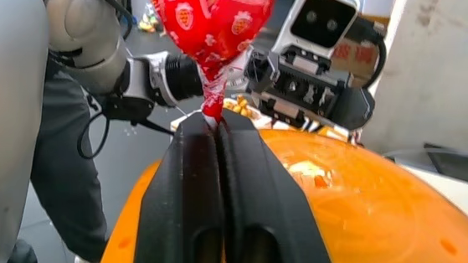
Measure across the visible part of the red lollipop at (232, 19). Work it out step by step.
Actual size ≈ 2.6 cm
Opposite edges: (177, 45), (273, 0)
Apparent size = sqrt((273 - 177)^2 + (45 - 0)^2) = 106 px
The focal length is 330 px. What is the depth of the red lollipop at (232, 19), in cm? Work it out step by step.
Depth = focal length * actual size / apparent size = 330 * 2.6 / 106 = 8.1 cm
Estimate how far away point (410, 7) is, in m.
0.809
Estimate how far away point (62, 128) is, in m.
0.745
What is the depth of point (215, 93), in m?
0.088
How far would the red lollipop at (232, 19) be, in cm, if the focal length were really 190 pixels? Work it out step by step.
Depth = focal length * actual size / apparent size = 190 * 2.6 / 106 = 4.7 cm
